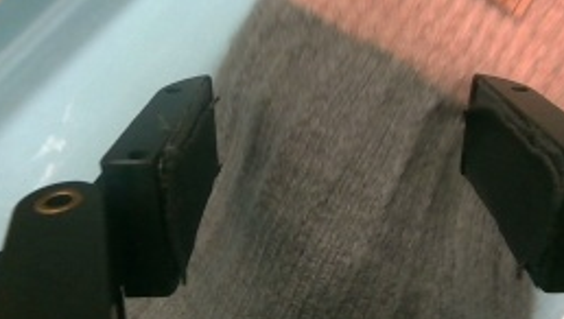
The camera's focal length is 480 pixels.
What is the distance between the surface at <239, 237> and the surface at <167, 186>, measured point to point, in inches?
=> 1.1 inches
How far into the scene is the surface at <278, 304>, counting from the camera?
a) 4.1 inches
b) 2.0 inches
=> a
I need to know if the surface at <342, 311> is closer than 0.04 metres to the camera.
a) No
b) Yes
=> a
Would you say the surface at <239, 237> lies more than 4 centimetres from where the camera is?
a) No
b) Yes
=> b
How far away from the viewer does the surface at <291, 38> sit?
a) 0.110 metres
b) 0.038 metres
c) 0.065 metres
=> a
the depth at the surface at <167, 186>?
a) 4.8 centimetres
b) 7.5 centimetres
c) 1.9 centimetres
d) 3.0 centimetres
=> b
